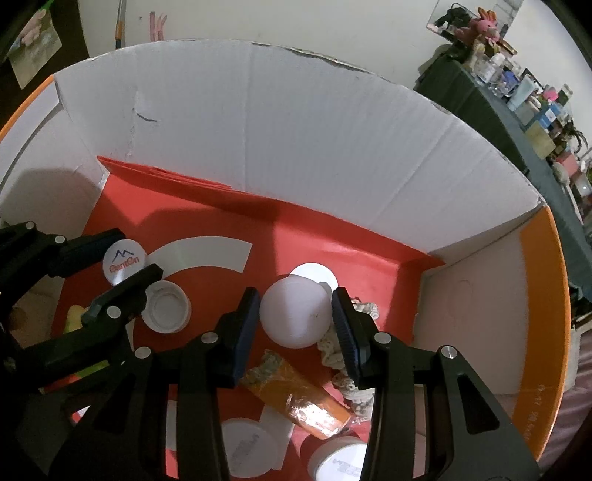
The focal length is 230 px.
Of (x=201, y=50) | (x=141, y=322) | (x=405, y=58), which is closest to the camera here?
(x=201, y=50)

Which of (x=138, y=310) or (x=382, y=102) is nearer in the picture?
(x=382, y=102)

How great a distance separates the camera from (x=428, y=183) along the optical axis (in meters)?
0.081

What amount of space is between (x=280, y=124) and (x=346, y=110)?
0.026 m

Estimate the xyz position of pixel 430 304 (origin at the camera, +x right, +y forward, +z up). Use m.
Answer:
(0.091, 0.128, -0.046)

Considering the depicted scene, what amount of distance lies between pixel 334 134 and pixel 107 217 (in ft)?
0.538

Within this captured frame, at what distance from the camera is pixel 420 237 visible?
4.45 inches

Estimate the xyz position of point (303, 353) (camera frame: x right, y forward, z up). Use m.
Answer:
(0.005, 0.118, -0.067)

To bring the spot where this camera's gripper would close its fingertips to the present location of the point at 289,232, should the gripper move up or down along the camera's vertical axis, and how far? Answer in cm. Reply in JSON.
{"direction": "up", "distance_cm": 3.9}

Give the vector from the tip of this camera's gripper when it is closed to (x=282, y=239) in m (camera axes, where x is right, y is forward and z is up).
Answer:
(-0.008, 0.012, 0.034)

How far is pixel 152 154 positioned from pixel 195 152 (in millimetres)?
34

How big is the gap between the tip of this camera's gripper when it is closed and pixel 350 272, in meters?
0.038

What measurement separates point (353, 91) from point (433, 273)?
0.422ft

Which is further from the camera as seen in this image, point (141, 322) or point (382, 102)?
point (141, 322)

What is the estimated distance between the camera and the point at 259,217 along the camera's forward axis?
13.9 centimetres

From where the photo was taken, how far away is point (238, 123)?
0.083 m

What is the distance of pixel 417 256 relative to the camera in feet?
0.418

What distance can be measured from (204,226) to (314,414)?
130mm

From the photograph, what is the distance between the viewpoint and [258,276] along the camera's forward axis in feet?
0.433

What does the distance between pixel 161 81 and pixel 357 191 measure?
0.101m

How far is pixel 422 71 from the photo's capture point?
613 millimetres

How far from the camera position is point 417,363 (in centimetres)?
6.4

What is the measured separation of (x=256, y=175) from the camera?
4.29 inches

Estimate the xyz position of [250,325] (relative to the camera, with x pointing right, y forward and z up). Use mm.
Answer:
(-19, 93, -39)

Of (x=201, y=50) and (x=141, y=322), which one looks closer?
(x=201, y=50)

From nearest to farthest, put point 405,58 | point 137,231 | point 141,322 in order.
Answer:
point 141,322 < point 137,231 < point 405,58

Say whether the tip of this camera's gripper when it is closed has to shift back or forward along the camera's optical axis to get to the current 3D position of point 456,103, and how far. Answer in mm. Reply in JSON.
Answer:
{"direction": "forward", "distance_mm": 311}
